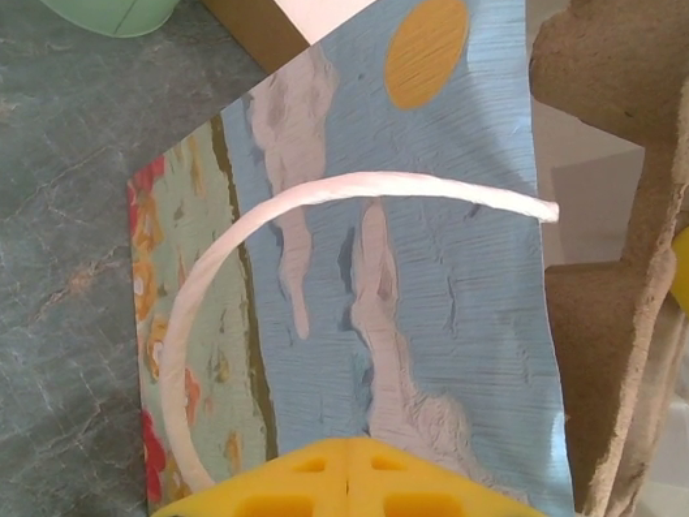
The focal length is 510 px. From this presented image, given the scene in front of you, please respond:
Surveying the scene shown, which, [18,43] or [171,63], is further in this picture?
[171,63]

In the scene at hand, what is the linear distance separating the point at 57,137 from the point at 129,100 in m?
0.053

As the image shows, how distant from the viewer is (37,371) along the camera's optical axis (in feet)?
0.904

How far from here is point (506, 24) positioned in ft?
0.370

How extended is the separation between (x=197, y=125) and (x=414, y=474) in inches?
13.18

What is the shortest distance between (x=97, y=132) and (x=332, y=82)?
0.209 m

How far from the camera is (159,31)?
1.152ft

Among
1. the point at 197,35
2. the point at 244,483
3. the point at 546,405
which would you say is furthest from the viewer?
the point at 197,35

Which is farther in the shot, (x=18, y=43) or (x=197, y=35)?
(x=197, y=35)

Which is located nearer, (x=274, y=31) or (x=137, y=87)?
(x=137, y=87)

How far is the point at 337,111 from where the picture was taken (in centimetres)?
16.9

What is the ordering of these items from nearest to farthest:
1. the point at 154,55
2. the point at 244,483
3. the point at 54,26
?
the point at 244,483 < the point at 54,26 < the point at 154,55

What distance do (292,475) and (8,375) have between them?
0.260 m

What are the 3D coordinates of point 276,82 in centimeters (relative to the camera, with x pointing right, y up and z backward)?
(-2.5, 6.5, -19.2)

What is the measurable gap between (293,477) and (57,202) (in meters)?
0.280

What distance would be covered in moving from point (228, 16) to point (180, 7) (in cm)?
3.4

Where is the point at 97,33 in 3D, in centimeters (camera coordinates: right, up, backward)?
(-15.6, 14.2, -32.3)

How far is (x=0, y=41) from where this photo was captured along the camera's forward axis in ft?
0.946

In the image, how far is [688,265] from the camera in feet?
0.419

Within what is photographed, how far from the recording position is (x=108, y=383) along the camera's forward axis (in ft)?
0.978

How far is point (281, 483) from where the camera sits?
72mm

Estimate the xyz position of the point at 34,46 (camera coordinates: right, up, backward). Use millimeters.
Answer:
(-182, 124, -299)

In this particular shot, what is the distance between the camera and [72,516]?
10.85 inches
